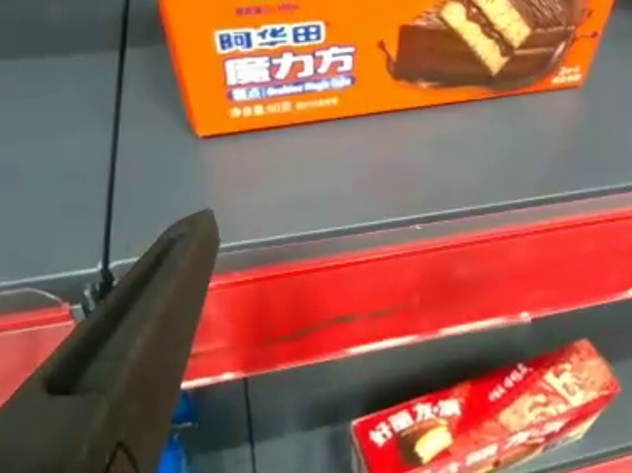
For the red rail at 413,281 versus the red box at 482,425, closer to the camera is the red rail.
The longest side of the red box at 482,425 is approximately 238 millimetres.
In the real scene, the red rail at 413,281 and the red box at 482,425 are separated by 305 millimetres, point to point.
